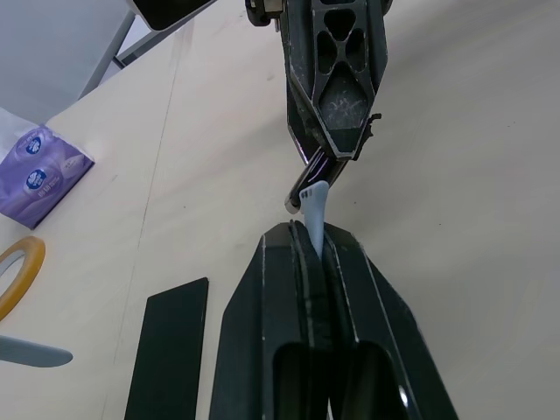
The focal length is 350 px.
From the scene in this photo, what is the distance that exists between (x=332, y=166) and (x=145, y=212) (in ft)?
0.869

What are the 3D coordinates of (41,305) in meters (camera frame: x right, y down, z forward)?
(-0.228, 0.096, 0.328)

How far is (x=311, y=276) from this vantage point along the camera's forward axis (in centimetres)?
6.8

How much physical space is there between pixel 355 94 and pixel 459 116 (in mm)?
127

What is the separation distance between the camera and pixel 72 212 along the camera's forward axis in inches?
16.24

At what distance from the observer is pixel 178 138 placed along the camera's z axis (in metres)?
0.371

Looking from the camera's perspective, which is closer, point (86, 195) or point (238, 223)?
point (238, 223)

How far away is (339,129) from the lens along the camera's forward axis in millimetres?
95

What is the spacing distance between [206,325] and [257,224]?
7.2cm

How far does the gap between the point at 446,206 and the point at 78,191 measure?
436mm

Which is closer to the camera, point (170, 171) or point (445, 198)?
point (445, 198)

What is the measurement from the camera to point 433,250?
0.158 meters

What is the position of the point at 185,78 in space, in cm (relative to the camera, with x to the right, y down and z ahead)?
(-12.6, -17.7, 46.8)

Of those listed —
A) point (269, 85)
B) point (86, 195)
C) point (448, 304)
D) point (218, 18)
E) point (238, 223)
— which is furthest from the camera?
point (218, 18)

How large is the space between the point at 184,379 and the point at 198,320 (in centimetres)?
3.4

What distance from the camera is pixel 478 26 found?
0.748 feet

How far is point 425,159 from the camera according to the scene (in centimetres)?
18.9

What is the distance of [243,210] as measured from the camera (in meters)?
0.250

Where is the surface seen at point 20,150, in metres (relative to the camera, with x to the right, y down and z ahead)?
(-0.328, -0.072, 0.434)

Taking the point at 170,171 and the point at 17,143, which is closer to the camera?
the point at 170,171

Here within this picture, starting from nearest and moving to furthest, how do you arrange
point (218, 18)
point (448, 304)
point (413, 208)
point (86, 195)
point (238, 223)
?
point (448, 304)
point (413, 208)
point (238, 223)
point (86, 195)
point (218, 18)

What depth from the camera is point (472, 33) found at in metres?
0.227

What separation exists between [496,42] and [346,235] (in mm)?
212
